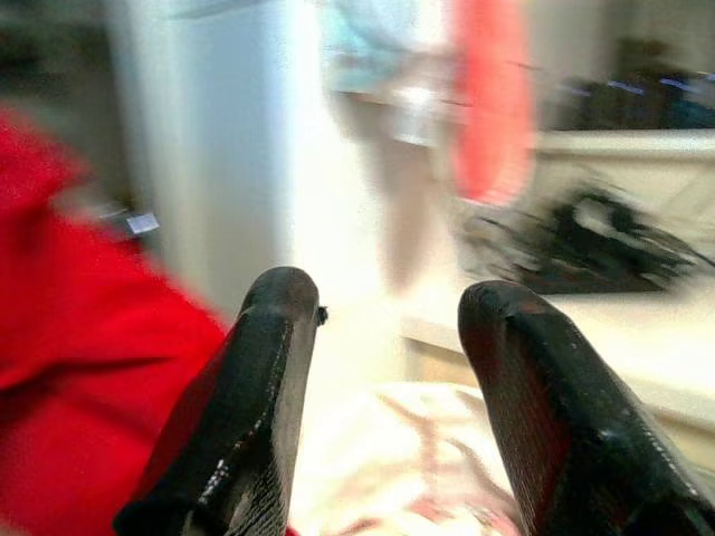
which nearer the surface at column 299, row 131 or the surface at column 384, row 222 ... the surface at column 299, row 131
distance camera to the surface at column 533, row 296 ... 8.5cm
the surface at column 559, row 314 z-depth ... 7.7cm
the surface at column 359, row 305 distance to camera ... 51.2cm
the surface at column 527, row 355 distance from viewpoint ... 6.9cm
